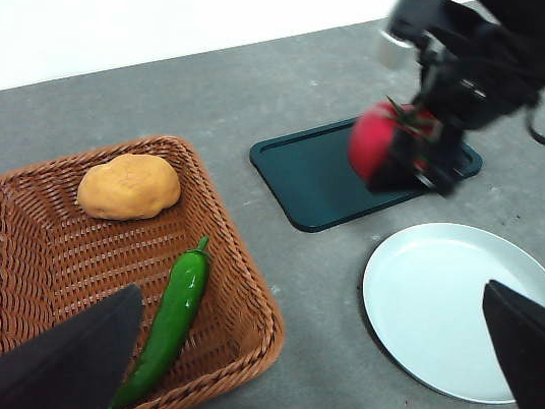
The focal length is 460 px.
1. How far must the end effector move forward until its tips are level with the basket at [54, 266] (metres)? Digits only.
0.275
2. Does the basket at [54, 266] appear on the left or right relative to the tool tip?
left
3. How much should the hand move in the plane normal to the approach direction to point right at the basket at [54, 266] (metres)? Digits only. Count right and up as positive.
-0.245, -0.152
